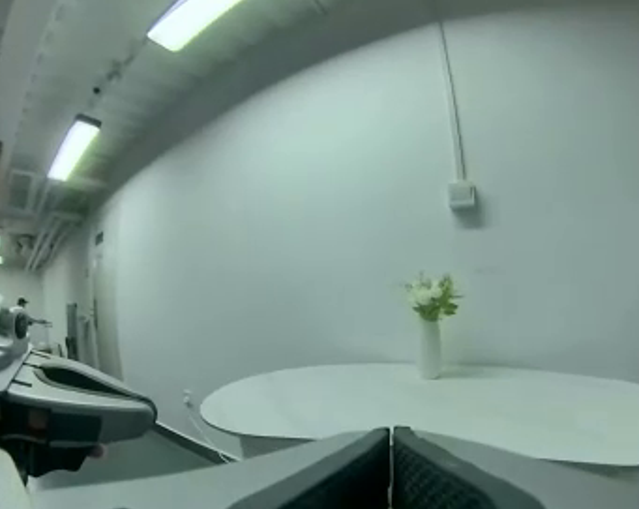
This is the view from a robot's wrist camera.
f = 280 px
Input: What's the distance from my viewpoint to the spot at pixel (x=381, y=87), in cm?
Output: 105.0 cm.
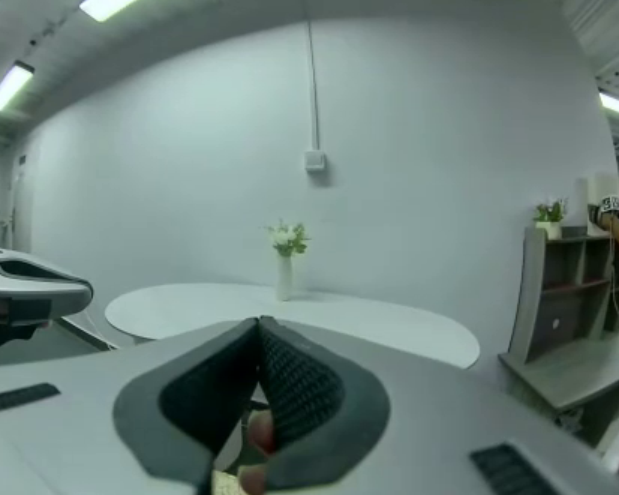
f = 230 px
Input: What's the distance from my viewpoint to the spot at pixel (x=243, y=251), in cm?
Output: 111.8 cm.
